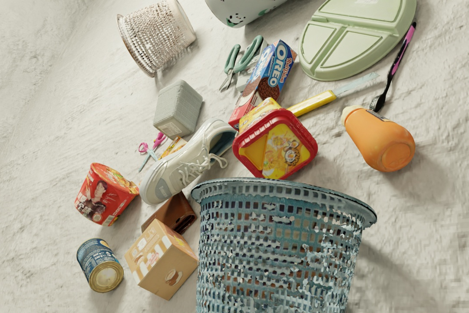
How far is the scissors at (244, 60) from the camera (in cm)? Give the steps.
Edge pixels: (257, 35), (227, 88)
Actual size parallel to the image plane ≈ 14.7 cm
Apparent size = √((257 - 227)² + (88 - 35)²) = 61 px
Focal length ≈ 400 px
Depth = focal length · actual size / apparent size = 400 · 14.7 / 61 = 96.4 cm
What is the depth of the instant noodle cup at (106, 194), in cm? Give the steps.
Edge pixels: (90, 167), (138, 194)
Actual size parallel to the image plane ≈ 13.5 cm
Apparent size = √((138 - 90)² + (194 - 167)²) = 55 px
Depth = focal length · actual size / apparent size = 400 · 13.5 / 55 = 98.2 cm
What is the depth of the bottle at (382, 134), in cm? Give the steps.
Edge pixels: (340, 117), (414, 155)
Actual size parallel to the image plane ≈ 12.0 cm
Apparent size = √((414 - 340)² + (155 - 117)²) = 83 px
Depth = focal length · actual size / apparent size = 400 · 12.0 / 83 = 57.8 cm
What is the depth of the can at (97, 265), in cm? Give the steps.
Edge pixels: (87, 240), (112, 289)
Actual size parallel to the image plane ≈ 11.9 cm
Apparent size = √((112 - 87)² + (289 - 240)²) = 55 px
Depth = focal length · actual size / apparent size = 400 · 11.9 / 55 = 86.5 cm
